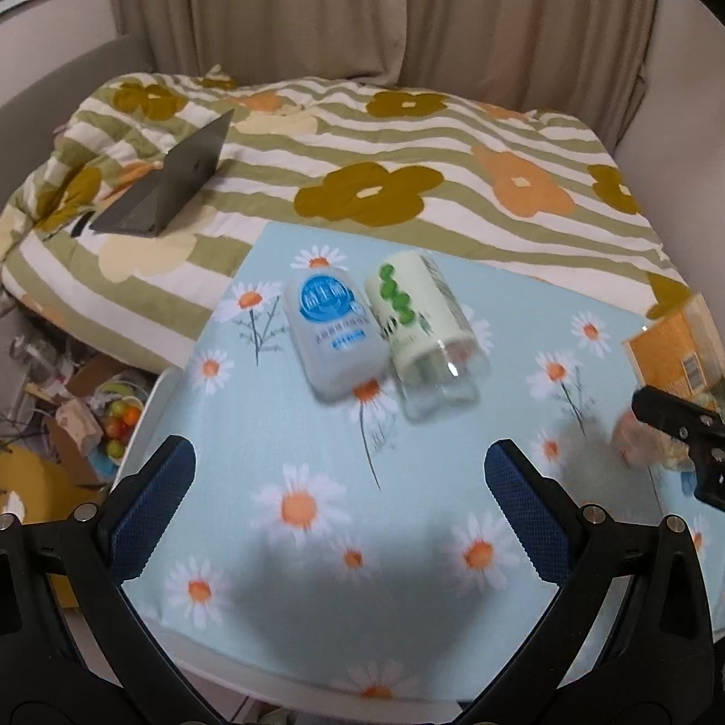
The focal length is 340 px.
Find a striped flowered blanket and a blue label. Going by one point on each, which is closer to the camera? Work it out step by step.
Striped flowered blanket: at (522, 192), depth ≈ 68.9 cm
Blue label: at (327, 300), depth ≈ 22.9 cm
Compare the depths: 22.9 < 68.9
Answer: blue label
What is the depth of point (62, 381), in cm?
88.6
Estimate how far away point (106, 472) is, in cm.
71.1
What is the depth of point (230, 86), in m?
1.13
